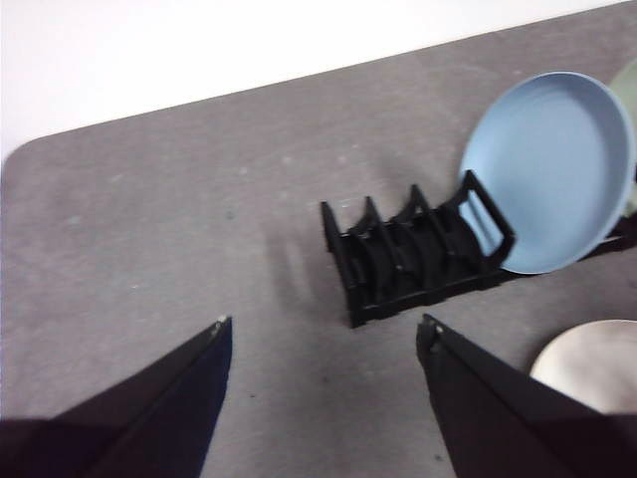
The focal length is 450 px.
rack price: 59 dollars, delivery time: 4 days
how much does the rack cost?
59 dollars
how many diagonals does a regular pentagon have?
a regular pentagon has five diagonals.
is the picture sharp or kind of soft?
it's a bit soft and grainy, but the main objects are still easy to make out.
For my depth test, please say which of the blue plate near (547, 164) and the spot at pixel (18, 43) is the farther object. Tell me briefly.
The spot at pixel (18, 43).
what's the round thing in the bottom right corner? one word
plate
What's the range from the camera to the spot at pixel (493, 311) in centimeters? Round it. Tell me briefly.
Roughly 49 centimetres.
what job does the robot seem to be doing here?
putting dishes in a rack
